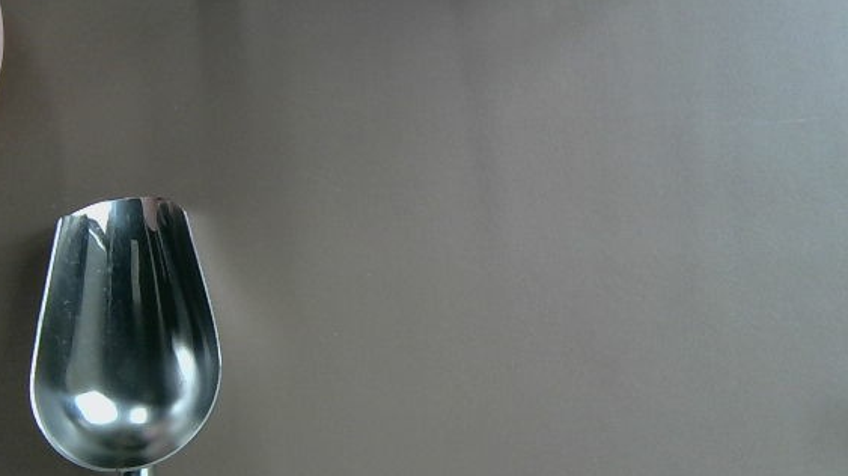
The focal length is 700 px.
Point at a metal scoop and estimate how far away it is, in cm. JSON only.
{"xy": [125, 344], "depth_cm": 37.5}
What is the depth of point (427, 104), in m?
0.406
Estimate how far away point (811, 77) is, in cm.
41.6
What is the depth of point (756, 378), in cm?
41.0
